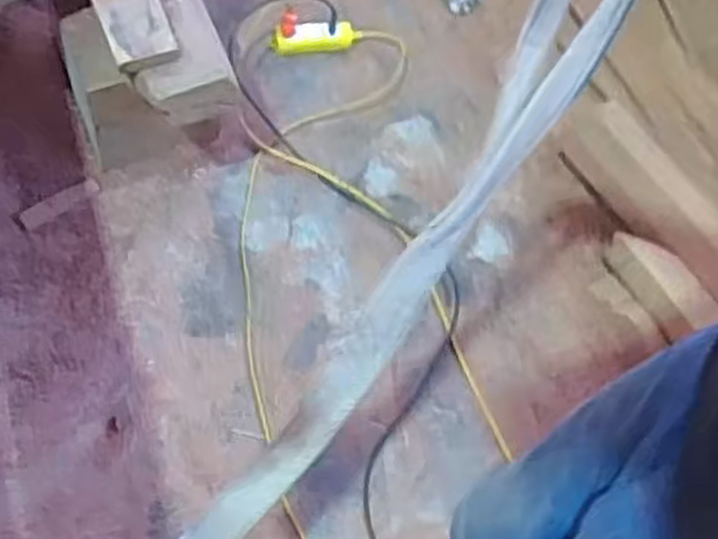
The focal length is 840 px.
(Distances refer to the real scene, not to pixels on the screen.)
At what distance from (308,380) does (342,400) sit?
65.5cm

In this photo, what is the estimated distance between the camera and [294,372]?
1.528 m

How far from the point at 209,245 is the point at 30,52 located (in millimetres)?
641

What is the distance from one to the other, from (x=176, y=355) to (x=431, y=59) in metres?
0.914

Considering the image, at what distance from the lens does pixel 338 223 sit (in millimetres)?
1717

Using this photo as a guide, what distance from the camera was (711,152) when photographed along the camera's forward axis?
1.827 meters

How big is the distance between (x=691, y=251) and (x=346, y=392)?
1041mm

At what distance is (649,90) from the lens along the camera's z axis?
1849 millimetres

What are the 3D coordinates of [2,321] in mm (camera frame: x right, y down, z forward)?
(-668, 93, 1477)

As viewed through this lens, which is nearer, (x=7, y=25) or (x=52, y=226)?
(x=52, y=226)

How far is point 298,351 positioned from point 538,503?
793 mm

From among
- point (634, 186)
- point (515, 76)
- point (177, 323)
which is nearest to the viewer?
point (515, 76)

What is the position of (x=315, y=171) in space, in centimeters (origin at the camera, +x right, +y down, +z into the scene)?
(-10.2, -19.6, 179.0)

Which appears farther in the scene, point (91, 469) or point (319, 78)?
point (319, 78)

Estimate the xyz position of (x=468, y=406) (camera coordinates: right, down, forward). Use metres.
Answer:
(0.180, 0.246, 1.546)

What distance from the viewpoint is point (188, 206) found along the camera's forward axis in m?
1.672

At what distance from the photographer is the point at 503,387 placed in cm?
160.4

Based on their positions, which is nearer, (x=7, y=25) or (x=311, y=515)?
(x=311, y=515)

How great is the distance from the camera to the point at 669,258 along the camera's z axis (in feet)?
5.554

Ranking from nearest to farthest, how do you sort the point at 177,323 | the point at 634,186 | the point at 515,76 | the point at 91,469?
the point at 515,76 → the point at 91,469 → the point at 177,323 → the point at 634,186

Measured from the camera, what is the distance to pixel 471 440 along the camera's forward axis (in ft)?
4.965

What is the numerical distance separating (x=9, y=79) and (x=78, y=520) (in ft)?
3.247

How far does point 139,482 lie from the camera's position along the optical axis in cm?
137.2
